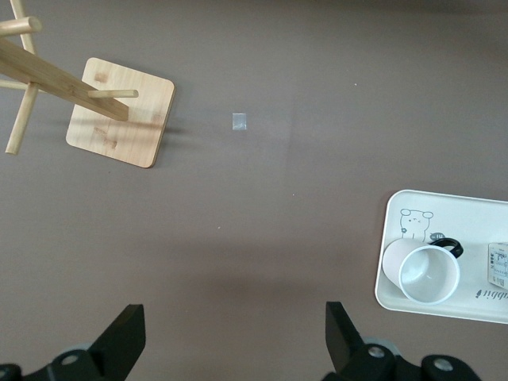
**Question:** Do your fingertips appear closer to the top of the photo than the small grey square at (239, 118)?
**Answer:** no

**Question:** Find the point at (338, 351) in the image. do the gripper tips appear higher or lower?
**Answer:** higher

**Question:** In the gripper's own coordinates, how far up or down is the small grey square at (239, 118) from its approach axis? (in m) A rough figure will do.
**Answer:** 0.16 up

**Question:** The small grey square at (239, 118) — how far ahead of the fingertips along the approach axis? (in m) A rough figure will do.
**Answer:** 0.40

